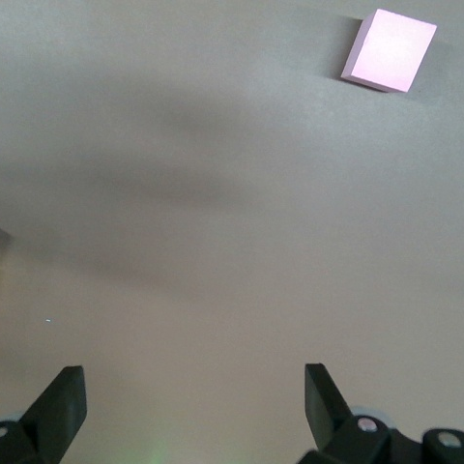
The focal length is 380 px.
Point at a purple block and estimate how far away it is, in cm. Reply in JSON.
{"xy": [391, 43], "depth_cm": 35.9}
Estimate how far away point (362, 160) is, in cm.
45.6
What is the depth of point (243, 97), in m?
0.448
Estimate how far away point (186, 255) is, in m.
0.531
